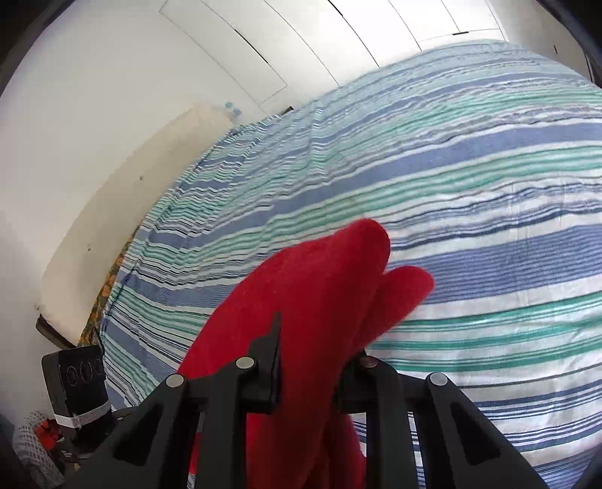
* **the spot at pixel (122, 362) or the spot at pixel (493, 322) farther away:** spot at pixel (122, 362)
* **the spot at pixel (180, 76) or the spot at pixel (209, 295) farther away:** spot at pixel (180, 76)
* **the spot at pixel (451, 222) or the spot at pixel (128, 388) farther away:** spot at pixel (128, 388)
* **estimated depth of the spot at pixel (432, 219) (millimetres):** 222
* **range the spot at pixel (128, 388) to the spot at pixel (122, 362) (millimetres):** 99
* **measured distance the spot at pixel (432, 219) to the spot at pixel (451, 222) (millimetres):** 24
